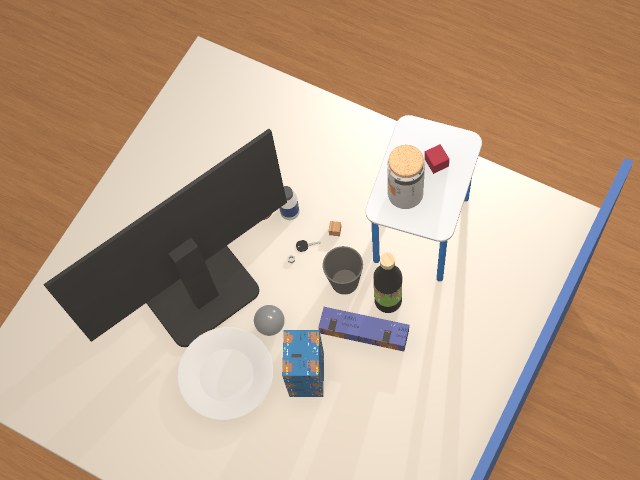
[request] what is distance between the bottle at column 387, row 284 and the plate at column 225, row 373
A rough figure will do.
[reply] 0.4 m
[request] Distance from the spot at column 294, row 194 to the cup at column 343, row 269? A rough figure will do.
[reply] 0.2 m
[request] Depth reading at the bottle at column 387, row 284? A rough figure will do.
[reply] 2.2 m
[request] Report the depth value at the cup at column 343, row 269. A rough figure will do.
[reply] 2.3 m
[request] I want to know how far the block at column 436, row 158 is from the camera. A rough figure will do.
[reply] 2.1 m
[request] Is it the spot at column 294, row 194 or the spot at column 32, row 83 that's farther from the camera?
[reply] The spot at column 32, row 83
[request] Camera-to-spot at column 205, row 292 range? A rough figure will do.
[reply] 2.3 m
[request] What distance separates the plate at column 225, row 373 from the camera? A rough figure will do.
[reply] 2.3 m
